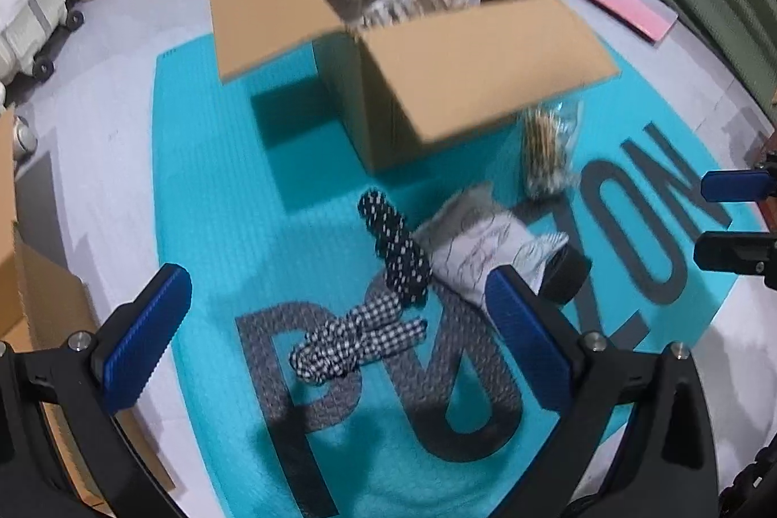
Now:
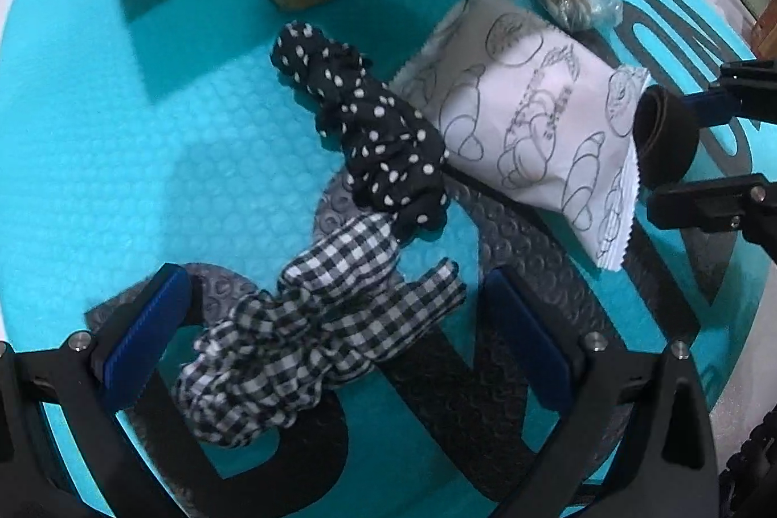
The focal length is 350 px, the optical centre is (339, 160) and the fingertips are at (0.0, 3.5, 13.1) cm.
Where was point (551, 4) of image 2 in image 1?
[529, 178]
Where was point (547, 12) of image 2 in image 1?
[523, 185]
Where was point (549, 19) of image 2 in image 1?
[522, 192]
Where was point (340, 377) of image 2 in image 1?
[364, 355]
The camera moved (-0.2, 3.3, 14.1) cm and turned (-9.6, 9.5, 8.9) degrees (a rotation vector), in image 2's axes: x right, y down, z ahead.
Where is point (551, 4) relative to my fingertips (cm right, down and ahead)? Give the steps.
Match in image 1: (529, 178)
Lens distortion: too large to triangulate
Depth ≈ 15.3 cm
Right of the camera ≈ 11.7 cm
Down from the camera ≈ -8.6 cm
Offset = (right, down, depth) - fingertips = (11.7, -8.6, 15.3) - (0.0, 3.5, 13.1) = (11.7, -12.1, 2.2) cm
Would the fingertips close on that exact spot? no
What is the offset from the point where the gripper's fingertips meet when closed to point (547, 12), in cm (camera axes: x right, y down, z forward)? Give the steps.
Match in image 1: (523, 185)
Lens distortion: too large to triangulate
Depth ≈ 16.0 cm
Right of the camera ≈ 11.8 cm
Down from the camera ≈ -8.4 cm
Offset = (right, down, depth) - fingertips = (11.8, -8.4, 16.0) - (0.0, 3.5, 13.1) = (11.8, -11.9, 2.9) cm
Would the fingertips close on that exact spot? no
